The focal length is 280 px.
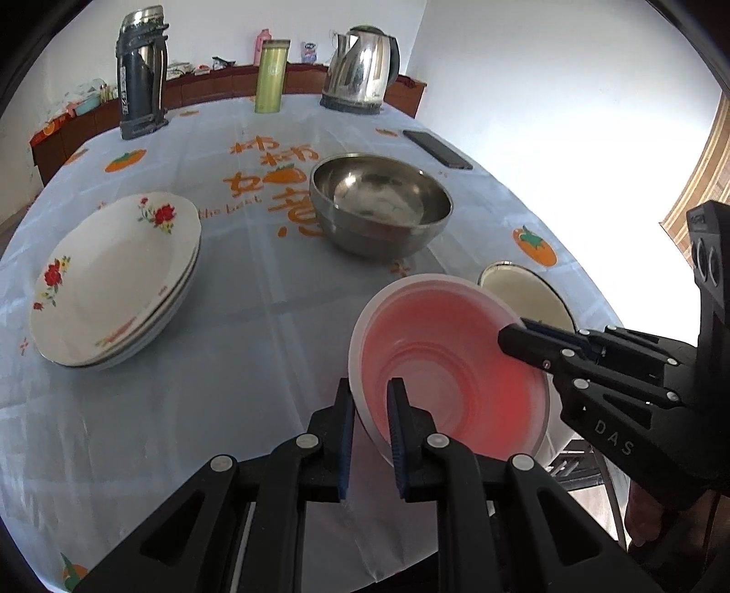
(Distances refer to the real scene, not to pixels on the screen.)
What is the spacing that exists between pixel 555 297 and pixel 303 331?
21.6 cm

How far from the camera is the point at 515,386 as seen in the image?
146 mm

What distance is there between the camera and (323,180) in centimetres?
23.0

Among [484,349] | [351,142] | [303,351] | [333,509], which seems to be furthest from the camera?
[351,142]

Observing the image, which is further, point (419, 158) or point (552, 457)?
point (419, 158)

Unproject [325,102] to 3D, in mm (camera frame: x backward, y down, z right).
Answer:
(-547, -526, -105)

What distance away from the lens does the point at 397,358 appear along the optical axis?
170 mm

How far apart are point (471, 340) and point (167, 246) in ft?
0.805

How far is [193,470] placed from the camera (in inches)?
4.80

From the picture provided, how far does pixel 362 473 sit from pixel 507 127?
2021mm

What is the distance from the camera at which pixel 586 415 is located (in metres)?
0.080

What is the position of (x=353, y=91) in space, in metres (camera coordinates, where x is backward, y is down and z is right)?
(-0.518, -0.534, -0.034)

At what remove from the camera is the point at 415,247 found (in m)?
0.222

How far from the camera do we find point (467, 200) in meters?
0.374

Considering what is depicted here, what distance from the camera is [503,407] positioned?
147 millimetres

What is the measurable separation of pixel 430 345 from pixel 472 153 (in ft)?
6.881

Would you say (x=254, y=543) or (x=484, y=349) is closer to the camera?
(x=254, y=543)

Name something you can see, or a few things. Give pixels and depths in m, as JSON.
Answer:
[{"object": "cream enamel plate", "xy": [525, 297], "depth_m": 0.228}, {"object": "translucent pink bowl", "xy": [452, 365], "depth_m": 0.174}, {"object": "steel bowl", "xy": [381, 205], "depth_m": 0.264}]
